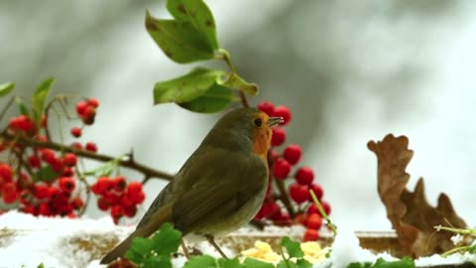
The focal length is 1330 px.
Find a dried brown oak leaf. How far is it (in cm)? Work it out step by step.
Location: (411, 202)
Endpoints: (380, 142), (437, 253)
Span in pixels = sqrt((437 - 380)^2 + (253 - 142)^2) = 125 px
True span ≈ 7.2 cm
Distance from the camera = focal length * true span / span in pixels = 1330 * 7.2 / 125 = 76.6 cm
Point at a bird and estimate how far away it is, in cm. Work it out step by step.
Location: (213, 183)
Endpoints: (108, 262), (281, 117)
Span in pixels = sqrt((281 - 108)^2 + (262 - 117)^2) = 226 px
True span ≈ 12.0 cm
Distance from the camera = focal length * true span / span in pixels = 1330 * 12.0 / 226 = 70.6 cm
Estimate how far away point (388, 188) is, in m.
0.765
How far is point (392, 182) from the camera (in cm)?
76.3
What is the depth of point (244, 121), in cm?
75.5
